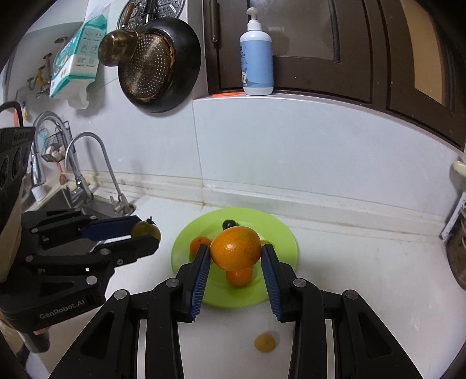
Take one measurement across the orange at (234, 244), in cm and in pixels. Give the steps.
Actual size ≈ 2.9 cm
Edge pixels: (232, 227), (238, 270)
Apparent size = sqrt((238 - 232)^2 + (270 - 227)^2) = 43 px
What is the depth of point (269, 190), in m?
0.377
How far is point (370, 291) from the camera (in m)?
0.211
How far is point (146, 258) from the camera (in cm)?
30.1
